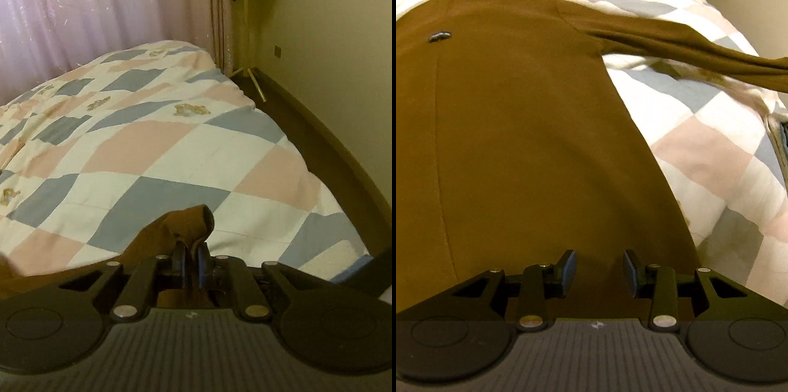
Q1. checking depth order, the brown long-sleeved shirt at pixel (516, 144) or the checked bedcover at pixel (715, 141) nearer the camera?
a. the checked bedcover
b. the brown long-sleeved shirt
A1. b

Q2. For pixel (693, 107) and pixel (529, 114), how much farther from the camera is the first?
a. 243 mm
b. 59 mm
c. 152 mm
d. 95 mm
A2. d

Q3. Any idea how far the checked bedcover at pixel (715, 141) is from the brown long-sleeved shirt at pixel (516, 144)?
a. 557 mm
b. 270 mm
A3. b

